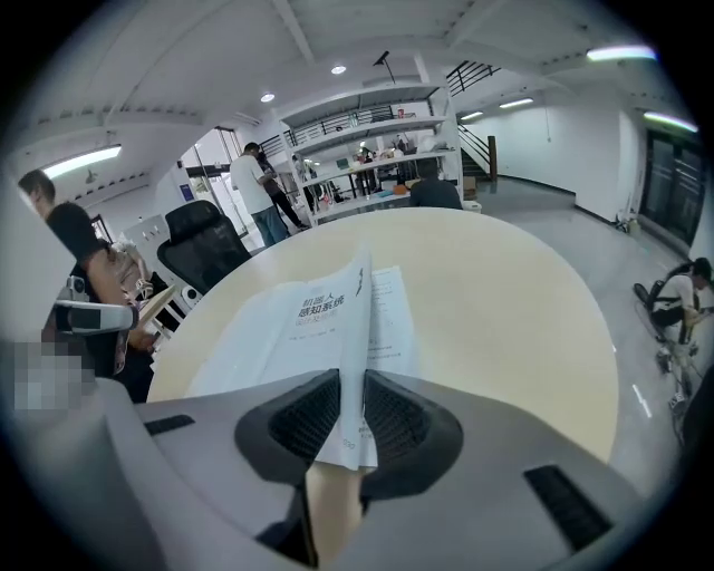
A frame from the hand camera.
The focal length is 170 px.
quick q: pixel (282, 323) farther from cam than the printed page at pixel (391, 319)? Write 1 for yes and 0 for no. 1
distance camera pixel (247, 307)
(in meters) 0.325
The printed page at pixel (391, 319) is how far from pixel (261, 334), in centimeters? 20.1
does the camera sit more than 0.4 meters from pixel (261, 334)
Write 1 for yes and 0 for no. 0
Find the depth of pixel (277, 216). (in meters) 2.072
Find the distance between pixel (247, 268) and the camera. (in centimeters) 56.8
